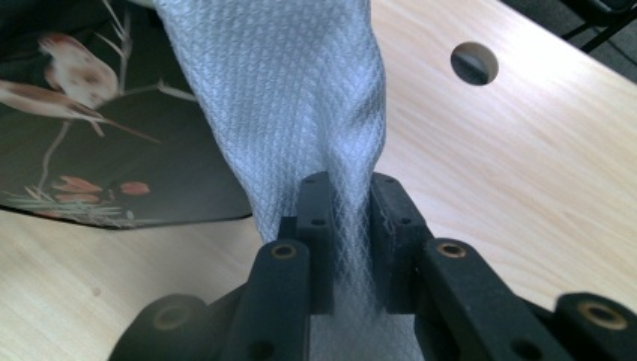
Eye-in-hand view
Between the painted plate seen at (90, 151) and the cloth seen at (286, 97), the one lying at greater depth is the painted plate.
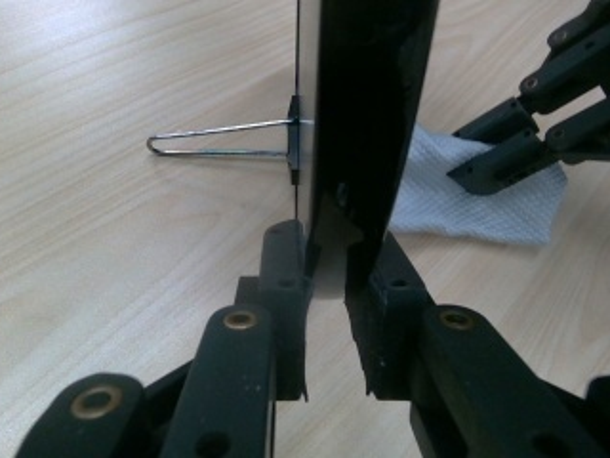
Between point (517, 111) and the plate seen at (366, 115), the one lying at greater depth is point (517, 111).
